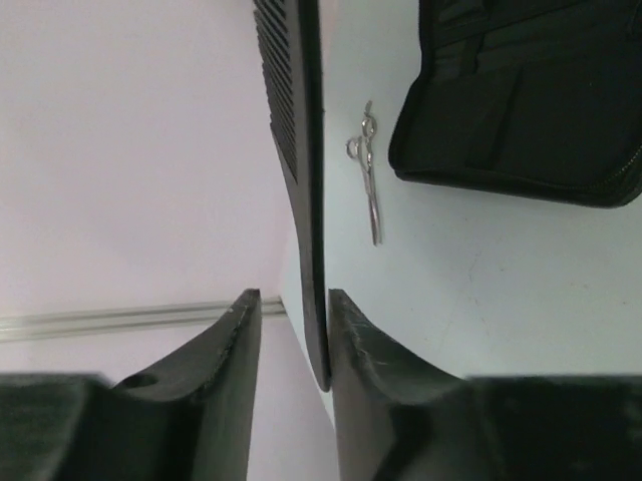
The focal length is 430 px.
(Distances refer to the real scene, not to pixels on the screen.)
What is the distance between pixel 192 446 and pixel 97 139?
62.9cm

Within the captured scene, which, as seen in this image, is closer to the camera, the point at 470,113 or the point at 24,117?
the point at 470,113

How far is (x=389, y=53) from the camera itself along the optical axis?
1.530 ft

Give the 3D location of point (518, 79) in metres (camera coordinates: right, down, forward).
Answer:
(0.130, -0.106, 0.290)

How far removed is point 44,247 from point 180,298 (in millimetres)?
245

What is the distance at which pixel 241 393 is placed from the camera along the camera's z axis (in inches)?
4.28

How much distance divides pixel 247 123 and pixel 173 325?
40.9cm

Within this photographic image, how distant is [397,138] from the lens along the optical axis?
398mm

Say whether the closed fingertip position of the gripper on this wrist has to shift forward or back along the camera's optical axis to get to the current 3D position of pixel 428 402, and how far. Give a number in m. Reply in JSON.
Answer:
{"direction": "back", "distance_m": 0.104}

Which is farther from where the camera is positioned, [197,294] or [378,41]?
[197,294]

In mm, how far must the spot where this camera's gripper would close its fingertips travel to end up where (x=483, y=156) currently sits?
219

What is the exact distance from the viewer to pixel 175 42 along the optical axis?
0.552 meters

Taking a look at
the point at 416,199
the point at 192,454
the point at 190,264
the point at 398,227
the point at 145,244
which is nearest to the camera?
the point at 192,454

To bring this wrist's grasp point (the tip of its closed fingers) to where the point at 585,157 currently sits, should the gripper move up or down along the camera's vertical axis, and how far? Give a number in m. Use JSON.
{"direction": "up", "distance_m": 0.067}

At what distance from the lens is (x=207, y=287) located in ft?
2.646

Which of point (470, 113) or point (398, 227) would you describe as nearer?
point (470, 113)

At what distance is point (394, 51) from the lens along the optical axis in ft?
1.503

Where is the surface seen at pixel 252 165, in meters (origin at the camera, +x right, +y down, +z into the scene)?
(-0.111, -0.120, 0.689)

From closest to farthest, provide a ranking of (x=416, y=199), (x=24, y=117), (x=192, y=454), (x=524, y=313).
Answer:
1. (x=192, y=454)
2. (x=524, y=313)
3. (x=416, y=199)
4. (x=24, y=117)

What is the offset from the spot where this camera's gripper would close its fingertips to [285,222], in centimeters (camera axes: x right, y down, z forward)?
(-5.6, -5.1, 62.6)

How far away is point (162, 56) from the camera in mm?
556

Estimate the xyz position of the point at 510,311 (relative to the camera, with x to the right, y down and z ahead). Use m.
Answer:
(0.142, 0.053, 0.331)

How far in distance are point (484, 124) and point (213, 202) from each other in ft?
1.617

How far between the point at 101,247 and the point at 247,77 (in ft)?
1.183

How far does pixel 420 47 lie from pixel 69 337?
28.74 inches

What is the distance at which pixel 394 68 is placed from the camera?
1.507 ft

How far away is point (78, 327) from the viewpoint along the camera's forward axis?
747 millimetres
